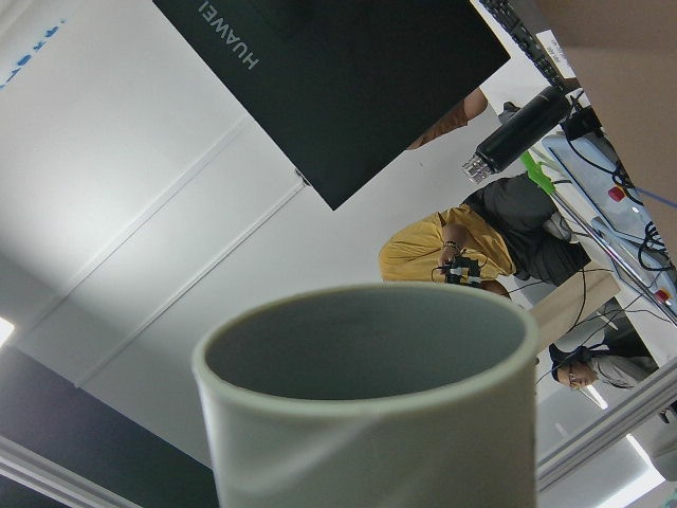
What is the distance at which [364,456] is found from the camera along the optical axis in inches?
3.61

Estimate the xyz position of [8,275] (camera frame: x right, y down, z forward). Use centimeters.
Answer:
(-168.6, 12.0, 248.7)

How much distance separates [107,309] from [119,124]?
3.254 ft

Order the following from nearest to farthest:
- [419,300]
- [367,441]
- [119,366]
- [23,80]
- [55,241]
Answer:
[367,441] < [419,300] < [23,80] < [55,241] < [119,366]

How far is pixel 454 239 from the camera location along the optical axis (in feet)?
6.474

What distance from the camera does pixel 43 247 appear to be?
2.468 metres

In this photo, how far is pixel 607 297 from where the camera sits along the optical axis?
1604 mm

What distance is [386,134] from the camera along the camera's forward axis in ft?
2.179

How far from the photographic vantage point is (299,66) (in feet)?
2.150

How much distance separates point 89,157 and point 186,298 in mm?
874

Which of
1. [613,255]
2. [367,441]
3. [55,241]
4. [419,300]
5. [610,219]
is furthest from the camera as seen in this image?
[55,241]

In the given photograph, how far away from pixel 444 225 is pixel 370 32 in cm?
145.8

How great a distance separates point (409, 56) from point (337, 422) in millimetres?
638

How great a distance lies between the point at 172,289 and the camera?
2.661 metres

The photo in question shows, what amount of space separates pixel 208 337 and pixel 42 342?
9.821ft

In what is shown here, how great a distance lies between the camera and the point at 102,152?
7.749 feet

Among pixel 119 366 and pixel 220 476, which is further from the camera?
pixel 119 366

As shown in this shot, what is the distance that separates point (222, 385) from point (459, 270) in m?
1.692

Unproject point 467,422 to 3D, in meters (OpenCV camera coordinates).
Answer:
(0.025, 0.033, 0.095)

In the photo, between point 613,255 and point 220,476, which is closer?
point 220,476

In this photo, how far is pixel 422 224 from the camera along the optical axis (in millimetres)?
2091

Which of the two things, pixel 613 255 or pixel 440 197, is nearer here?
pixel 613 255

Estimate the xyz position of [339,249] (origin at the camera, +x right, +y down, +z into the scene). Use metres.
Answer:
(0.001, -0.017, 2.739)
